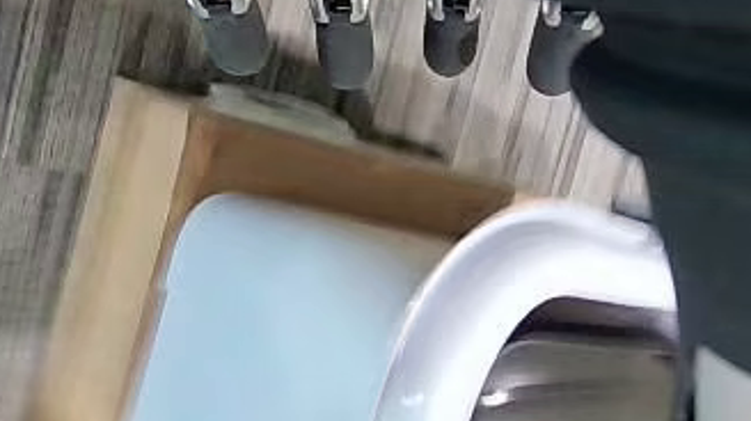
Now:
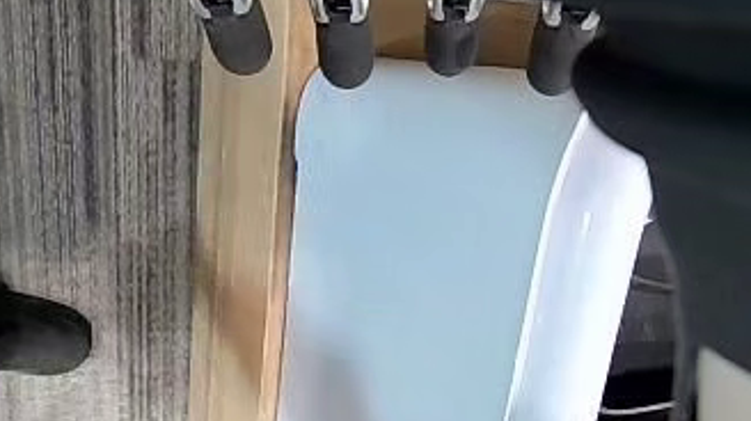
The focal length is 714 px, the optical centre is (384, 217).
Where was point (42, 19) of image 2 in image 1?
out of view
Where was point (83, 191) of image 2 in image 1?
out of view
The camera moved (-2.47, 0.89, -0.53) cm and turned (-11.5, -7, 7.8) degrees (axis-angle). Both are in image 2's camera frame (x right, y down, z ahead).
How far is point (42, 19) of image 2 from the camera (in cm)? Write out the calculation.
In image 1: out of view, so can't triangulate
Estimated depth ≈ 55.5 cm
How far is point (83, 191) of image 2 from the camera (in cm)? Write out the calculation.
In image 1: out of view, so can't triangulate
Estimated depth ≈ 60.5 cm
